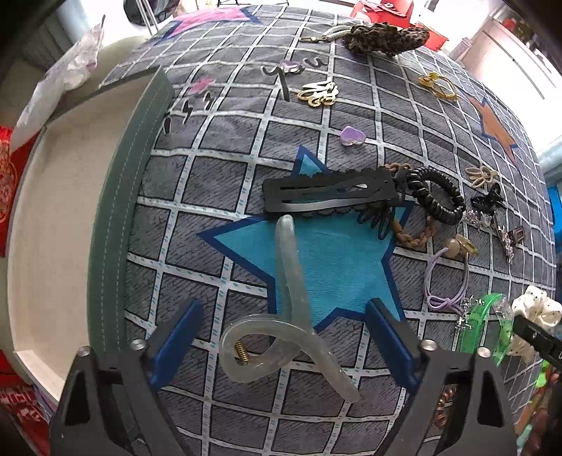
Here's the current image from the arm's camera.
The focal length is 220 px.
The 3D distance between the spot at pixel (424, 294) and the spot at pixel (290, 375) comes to 3.9 inches.
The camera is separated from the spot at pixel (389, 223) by 5.0 inches.
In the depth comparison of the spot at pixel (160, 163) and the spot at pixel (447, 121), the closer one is the spot at pixel (160, 163).
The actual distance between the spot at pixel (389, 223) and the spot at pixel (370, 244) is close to 0.8 inches.
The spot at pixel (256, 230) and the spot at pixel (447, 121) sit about 8.8 inches from each other.
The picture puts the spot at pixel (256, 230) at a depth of 4.9 inches.
